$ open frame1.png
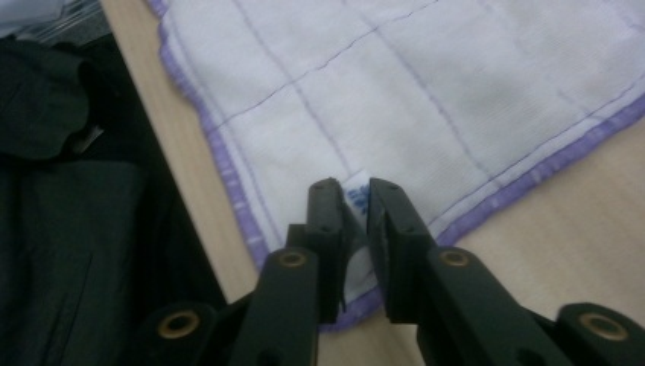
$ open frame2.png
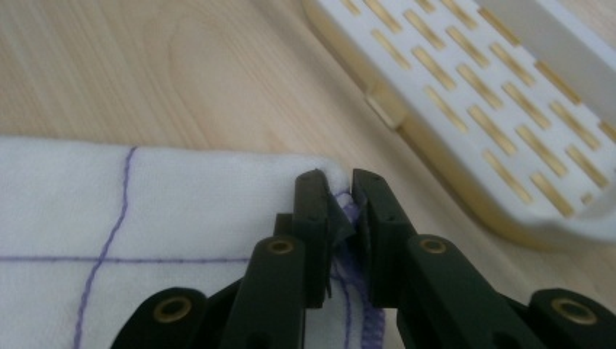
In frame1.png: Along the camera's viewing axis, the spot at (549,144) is 11.9 centimeters out.
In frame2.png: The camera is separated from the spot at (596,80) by 11.4 centimeters.
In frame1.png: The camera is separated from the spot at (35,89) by 23.8 centimeters.
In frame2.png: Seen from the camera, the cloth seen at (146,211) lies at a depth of 11.7 centimeters.
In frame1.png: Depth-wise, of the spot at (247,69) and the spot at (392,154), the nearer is the spot at (392,154).
